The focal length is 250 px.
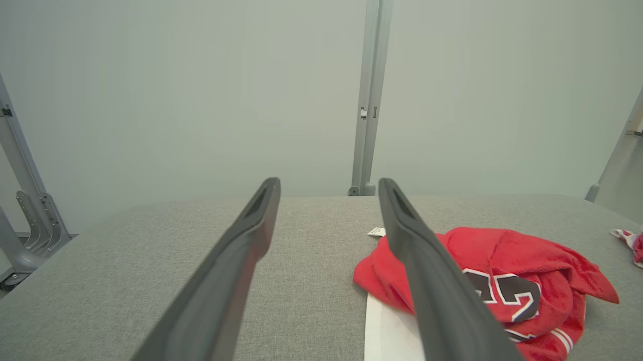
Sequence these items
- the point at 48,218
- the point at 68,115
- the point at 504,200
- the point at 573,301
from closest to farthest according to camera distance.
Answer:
the point at 573,301 → the point at 504,200 → the point at 68,115 → the point at 48,218

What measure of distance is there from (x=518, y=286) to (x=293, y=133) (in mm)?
621

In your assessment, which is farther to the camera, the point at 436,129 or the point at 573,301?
the point at 436,129

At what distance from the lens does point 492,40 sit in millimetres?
690

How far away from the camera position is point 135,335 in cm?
22.9

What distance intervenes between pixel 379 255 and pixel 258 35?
2.007ft

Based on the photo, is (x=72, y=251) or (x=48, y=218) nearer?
(x=72, y=251)

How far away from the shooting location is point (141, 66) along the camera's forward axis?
0.628m

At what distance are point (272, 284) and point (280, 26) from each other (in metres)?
0.612

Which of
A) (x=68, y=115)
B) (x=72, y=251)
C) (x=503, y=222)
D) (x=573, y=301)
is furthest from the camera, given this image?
(x=68, y=115)

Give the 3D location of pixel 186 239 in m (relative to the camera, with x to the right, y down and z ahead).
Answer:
(-0.199, 0.099, 0.361)

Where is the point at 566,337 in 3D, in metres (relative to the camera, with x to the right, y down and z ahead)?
(0.235, 0.157, 0.218)

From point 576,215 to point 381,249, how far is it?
468 mm

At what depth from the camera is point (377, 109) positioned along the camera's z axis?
0.742 meters

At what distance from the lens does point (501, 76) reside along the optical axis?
2.406ft

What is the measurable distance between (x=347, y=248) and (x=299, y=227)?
0.285ft

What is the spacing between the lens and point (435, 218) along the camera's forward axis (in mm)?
427

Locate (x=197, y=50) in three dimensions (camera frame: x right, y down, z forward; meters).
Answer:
(-0.320, -0.318, 0.627)

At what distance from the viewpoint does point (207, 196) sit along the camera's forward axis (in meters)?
0.790

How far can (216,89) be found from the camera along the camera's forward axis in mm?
669

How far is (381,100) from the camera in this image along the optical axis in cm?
73.4

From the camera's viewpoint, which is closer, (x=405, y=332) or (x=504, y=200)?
(x=405, y=332)

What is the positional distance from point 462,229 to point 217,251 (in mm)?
299
